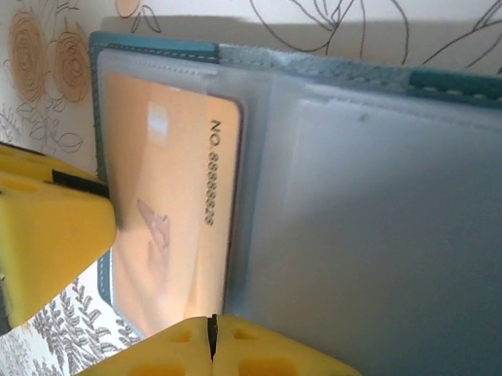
Find the offset of the orange-tan credit card at [157, 153] from the fingertip point, expressed in the gripper frame. Reply in plain English. Don't guess: give n/a if it isn't shown. Answer: I can touch the orange-tan credit card at [157, 153] with my fingertips by moving 0.014 m left, 0.039 m up and 0.023 m forward.
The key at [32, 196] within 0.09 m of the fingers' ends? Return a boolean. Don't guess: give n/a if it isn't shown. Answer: n/a
